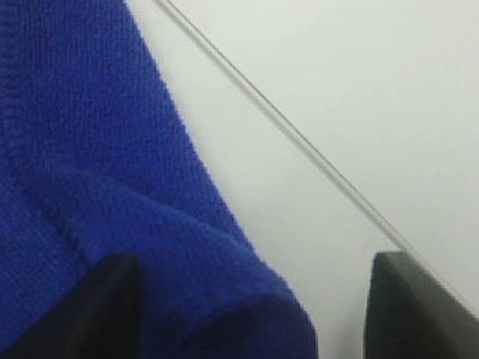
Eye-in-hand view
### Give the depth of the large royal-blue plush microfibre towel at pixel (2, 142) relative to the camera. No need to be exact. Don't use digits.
One hundred fifty-nine millimetres

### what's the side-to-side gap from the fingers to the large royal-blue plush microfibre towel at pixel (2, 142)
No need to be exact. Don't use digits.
Fifty-seven millimetres to the left

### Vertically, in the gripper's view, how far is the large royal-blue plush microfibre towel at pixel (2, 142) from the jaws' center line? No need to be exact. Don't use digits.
Twelve millimetres up

